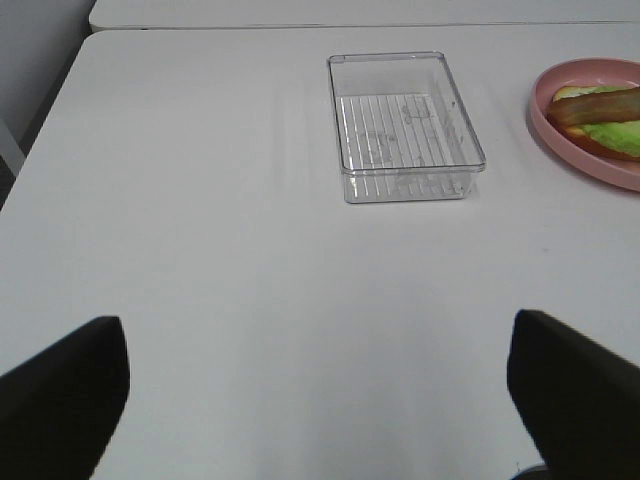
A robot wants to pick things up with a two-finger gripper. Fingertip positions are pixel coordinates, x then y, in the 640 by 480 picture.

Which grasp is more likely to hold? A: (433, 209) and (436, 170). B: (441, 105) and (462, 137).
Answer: A

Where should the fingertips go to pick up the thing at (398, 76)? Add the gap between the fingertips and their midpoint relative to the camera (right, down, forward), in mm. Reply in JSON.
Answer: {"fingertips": [[426, 113], [477, 128]], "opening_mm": 57, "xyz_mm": [144, -104, 533]}

